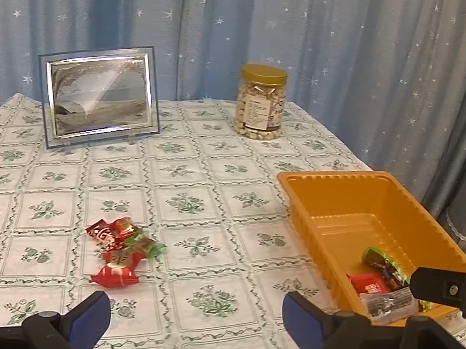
Relative to the gold-lidded nut jar, does the red snack packet seen at [366, 282] belong to the background or the foreground of the shot? -> The foreground.
Counting pixel rows from the top of the image, which of the gold-lidded nut jar or the red snack packet seen at [366, 282] has the lower row index? -> The gold-lidded nut jar.
If an editor dragged the two together until they overlapped, respecting occlusion by depth, which of the gold-lidded nut jar or the red snack packet seen at [366, 282] would get covered? -> The gold-lidded nut jar.
Does the gold-lidded nut jar sit sideways between the red snack packet seen at [366, 282] and the image's right edge? -> No.
Would light from a torch held at the red snack packet seen at [366, 282] have to travel right or left across the picture to reach the gold-lidded nut jar? -> Left.
Discarding the one that sits higher in the picture, which of the red snack packet seen at [366, 282] or the gold-lidded nut jar is kept? -> The red snack packet.
